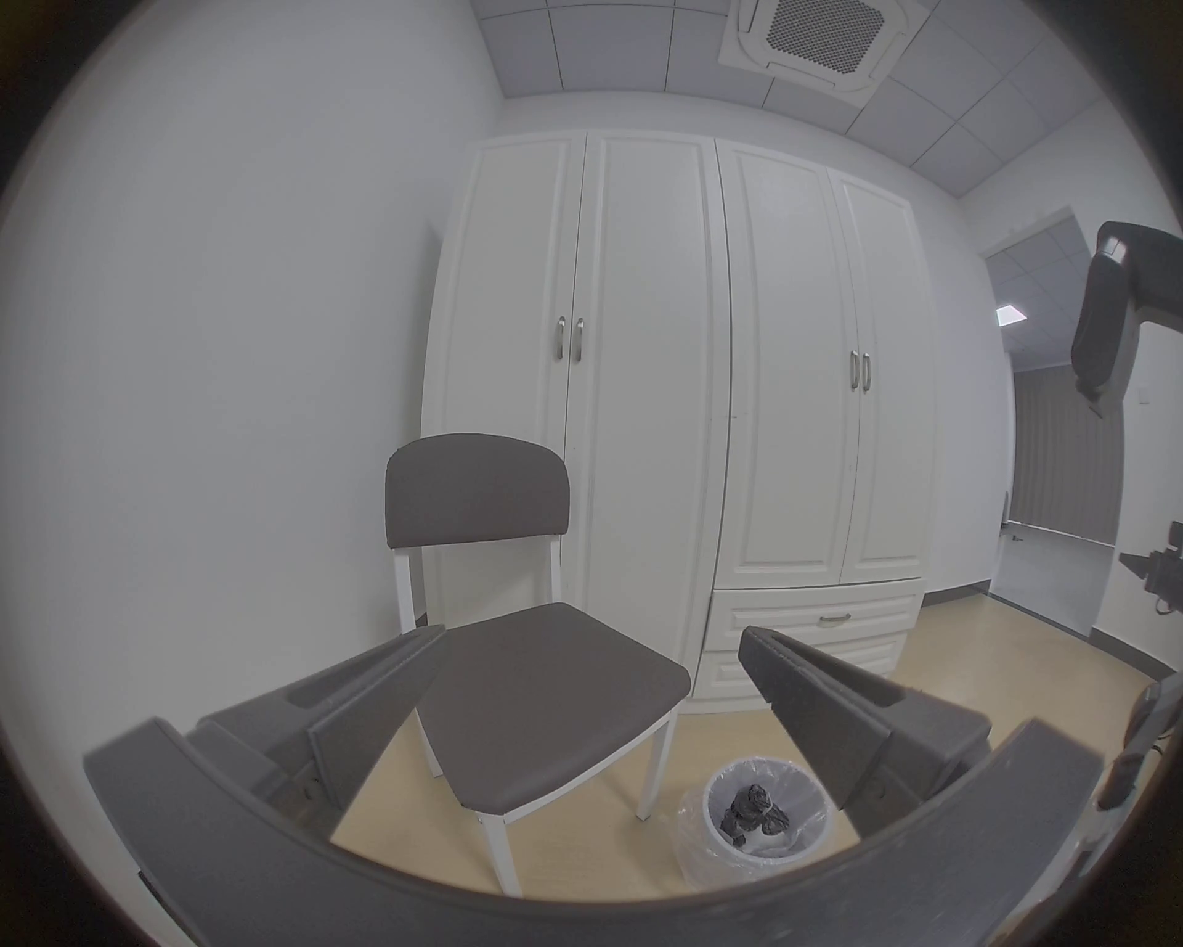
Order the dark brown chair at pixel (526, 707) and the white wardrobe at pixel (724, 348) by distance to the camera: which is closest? the dark brown chair
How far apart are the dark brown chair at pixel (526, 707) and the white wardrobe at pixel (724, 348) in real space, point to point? 833 millimetres
